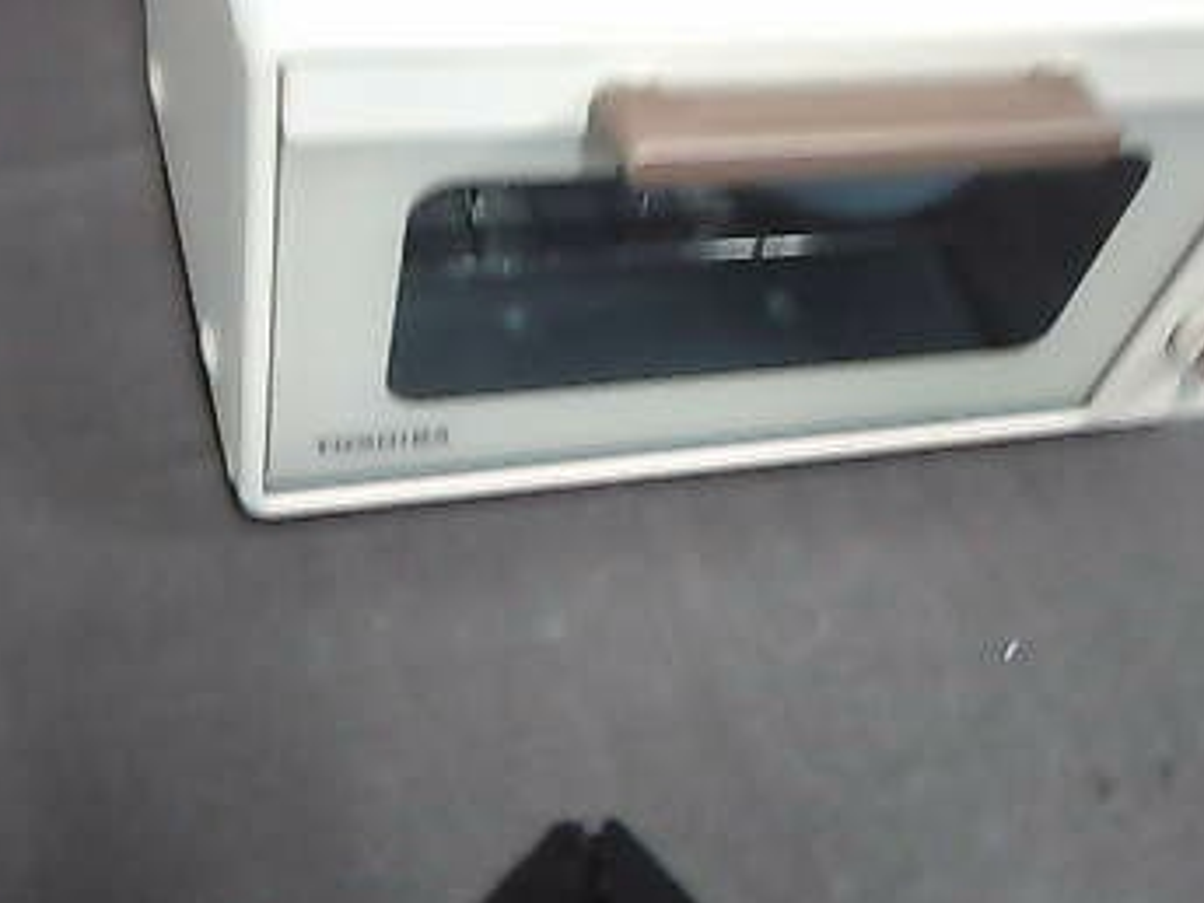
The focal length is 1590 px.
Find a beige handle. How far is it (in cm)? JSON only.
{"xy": [680, 134], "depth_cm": 37.7}
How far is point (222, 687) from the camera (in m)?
0.479
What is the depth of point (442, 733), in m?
0.484
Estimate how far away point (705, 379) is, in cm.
49.2
